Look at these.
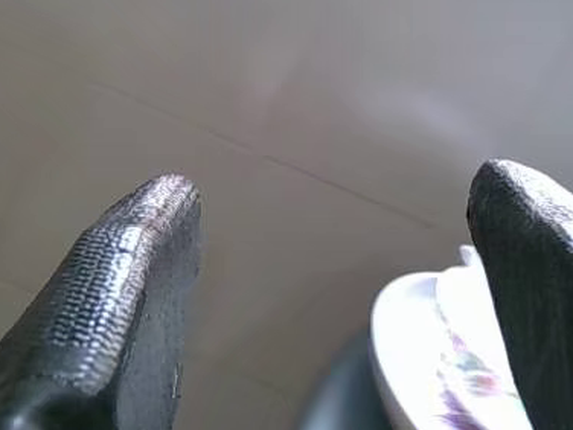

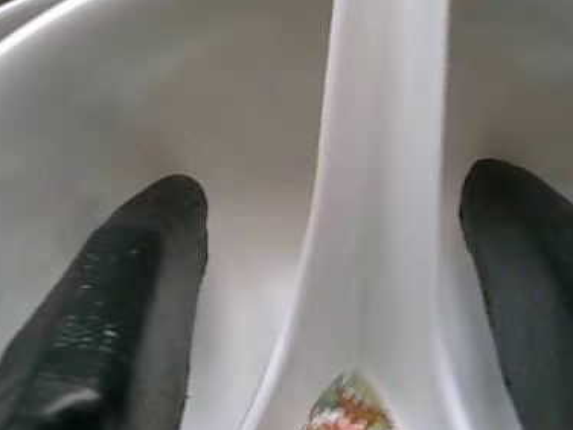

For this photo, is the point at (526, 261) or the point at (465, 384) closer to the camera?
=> The point at (526, 261).
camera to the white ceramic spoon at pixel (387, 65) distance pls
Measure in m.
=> 0.090 m.
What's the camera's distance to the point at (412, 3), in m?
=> 0.088 m.
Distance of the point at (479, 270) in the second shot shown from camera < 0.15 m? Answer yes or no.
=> Yes.
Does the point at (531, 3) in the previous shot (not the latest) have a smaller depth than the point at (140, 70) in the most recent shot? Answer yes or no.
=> No.
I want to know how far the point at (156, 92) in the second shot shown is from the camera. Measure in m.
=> 0.101 m.
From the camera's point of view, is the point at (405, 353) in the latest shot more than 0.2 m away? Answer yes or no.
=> No.
